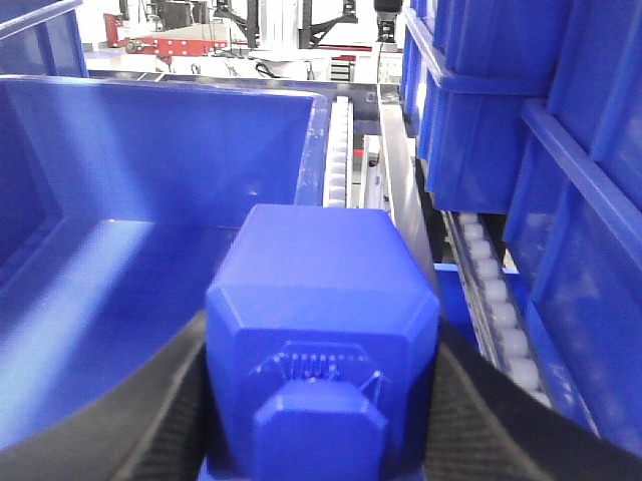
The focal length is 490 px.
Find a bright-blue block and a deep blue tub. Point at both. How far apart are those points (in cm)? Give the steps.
Bright-blue block: at (321, 301), depth ~ 8.8 cm
Deep blue tub: at (151, 149), depth ~ 55.2 cm
Gap across the image ~ 21.0 cm
Depth gap = 55.2 - 8.8 = 46.4 cm
Distance = sqrt(gap across the image**2 + depth gap**2) = sqrt(21.0**2 + 46.4**2) = 50.9 cm
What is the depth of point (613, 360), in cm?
37.6
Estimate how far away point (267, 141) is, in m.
0.541
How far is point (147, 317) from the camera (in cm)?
47.7
